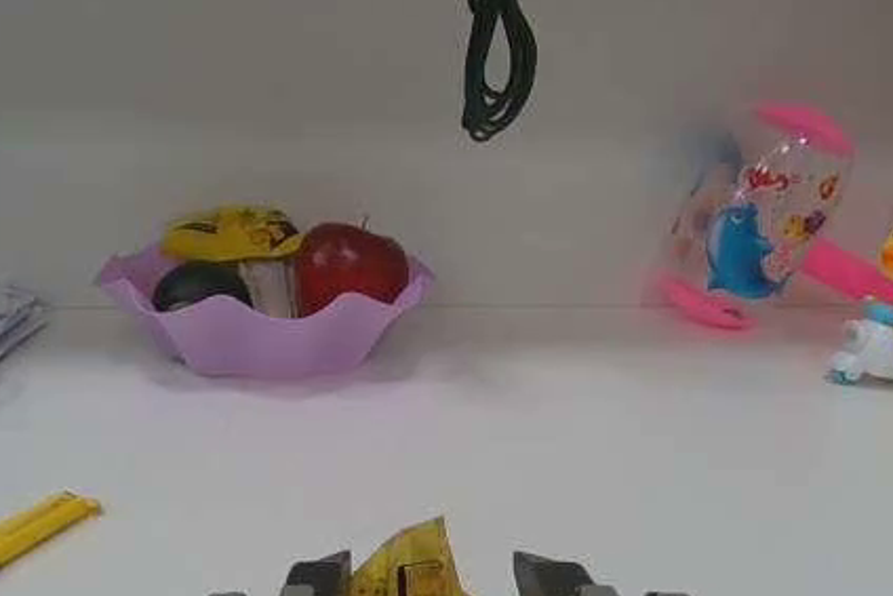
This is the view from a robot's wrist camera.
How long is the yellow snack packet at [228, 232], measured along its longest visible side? 8.8 cm
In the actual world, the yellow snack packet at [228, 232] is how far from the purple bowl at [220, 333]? 10.8 cm
